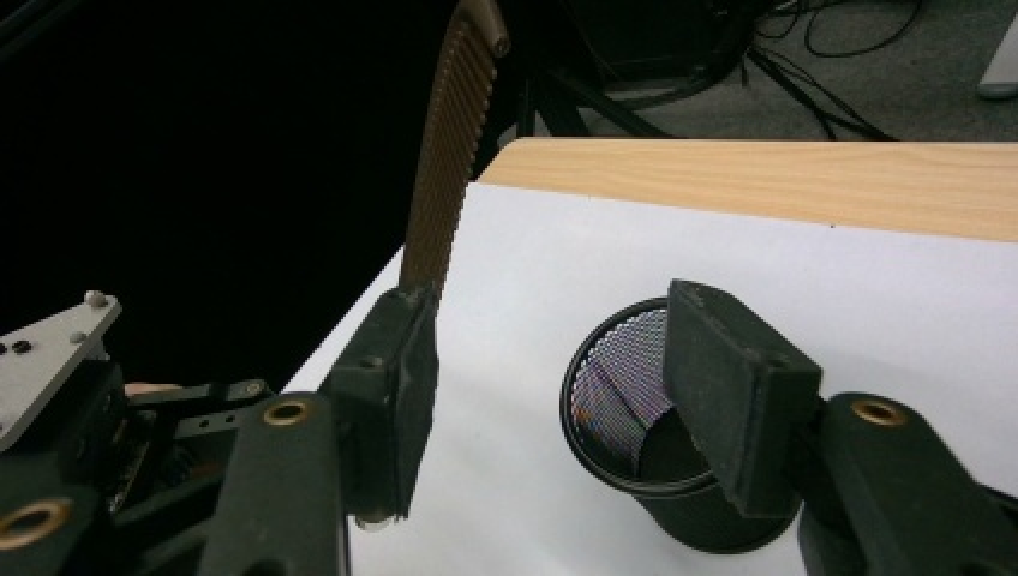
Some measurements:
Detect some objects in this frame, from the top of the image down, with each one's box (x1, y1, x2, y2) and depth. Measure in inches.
black cable: [747, 46, 896, 142]; 56.0 in
black cable: [615, 74, 718, 110]; 61.5 in
white paper sheet: [351, 185, 1018, 576]; 10.6 in
black mesh pen holder: [559, 298, 792, 554]; 10.7 in

